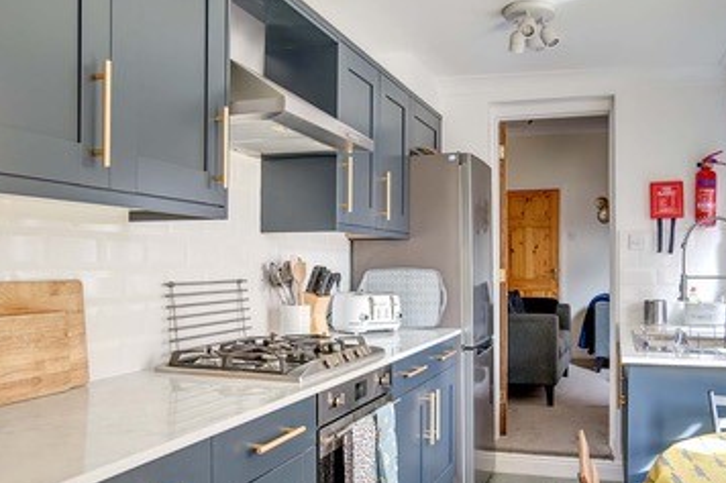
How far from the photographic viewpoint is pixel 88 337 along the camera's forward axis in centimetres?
198

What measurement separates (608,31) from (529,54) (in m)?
0.50

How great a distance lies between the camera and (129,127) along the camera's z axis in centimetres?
173

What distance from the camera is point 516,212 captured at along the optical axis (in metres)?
8.36

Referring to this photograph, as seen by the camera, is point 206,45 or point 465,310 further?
point 465,310

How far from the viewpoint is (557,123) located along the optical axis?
7607mm

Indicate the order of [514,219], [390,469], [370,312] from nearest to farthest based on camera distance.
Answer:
[390,469] → [370,312] → [514,219]

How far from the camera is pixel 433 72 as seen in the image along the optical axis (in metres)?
4.31

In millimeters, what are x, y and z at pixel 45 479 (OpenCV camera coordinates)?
(-499, 377, 1068)

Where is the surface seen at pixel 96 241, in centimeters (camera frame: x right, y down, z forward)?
(-77, 1, 204)

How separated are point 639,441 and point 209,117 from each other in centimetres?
207

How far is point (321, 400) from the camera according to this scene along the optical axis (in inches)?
78.8

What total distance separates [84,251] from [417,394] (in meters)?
1.53

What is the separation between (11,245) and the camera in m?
1.76

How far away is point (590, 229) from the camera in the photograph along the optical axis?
26.6 feet

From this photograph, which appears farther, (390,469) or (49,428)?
(390,469)

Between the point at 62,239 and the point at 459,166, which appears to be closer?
the point at 62,239

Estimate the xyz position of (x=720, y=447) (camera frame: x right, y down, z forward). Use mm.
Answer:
(989, 568, 1809)

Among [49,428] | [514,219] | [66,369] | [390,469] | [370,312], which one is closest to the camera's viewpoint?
[49,428]

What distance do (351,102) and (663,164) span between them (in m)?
2.14

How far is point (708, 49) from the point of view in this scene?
12.3ft

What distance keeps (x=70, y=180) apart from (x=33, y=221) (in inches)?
14.3

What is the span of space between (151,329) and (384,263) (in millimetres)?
1720
